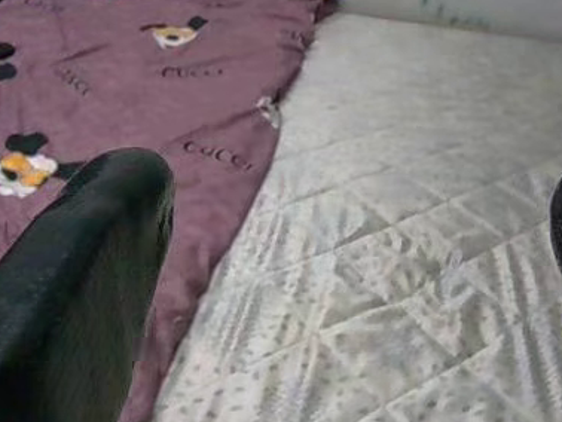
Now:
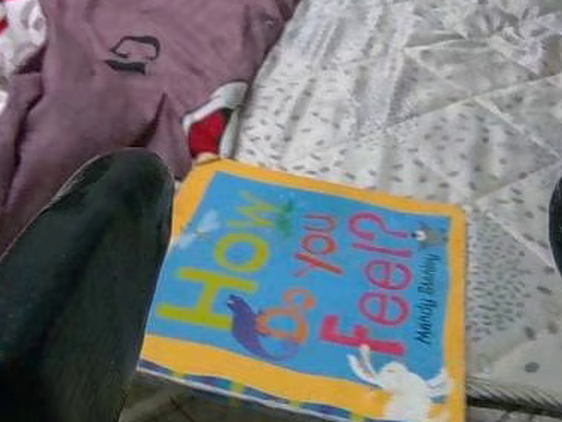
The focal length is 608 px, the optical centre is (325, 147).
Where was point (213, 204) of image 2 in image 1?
out of view
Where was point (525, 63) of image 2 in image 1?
[443, 341]
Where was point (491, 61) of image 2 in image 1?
[408, 344]
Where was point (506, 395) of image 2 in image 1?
out of view
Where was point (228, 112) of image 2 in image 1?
out of view
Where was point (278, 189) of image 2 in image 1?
out of view
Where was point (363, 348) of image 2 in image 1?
out of view
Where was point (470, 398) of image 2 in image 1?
out of view
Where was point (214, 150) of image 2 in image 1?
out of view
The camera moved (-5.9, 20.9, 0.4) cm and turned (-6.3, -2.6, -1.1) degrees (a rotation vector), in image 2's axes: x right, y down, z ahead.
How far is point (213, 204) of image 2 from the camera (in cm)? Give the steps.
Match in image 1: out of view, so can't triangulate
Estimated depth ~ 38.8 cm
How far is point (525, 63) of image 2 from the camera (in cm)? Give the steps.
Match in image 1: (443, 341)
Lens distortion: small
With the camera's turn undone = (443, 341) rotated by (6.3, 2.6, 1.1) degrees = (465, 273)
Disparity in y = 273 - 63 = 210 px
Pixels from centre = 273 - 147 = 126 px
Depth = (focal length * move down - pixels from centre * move ahead) / disparity = (608 * 20.9 - 126 * 0.4) / 210 = (12707.2 - 50.4) / 210 = 12656.8 / 210 = 60.3 cm
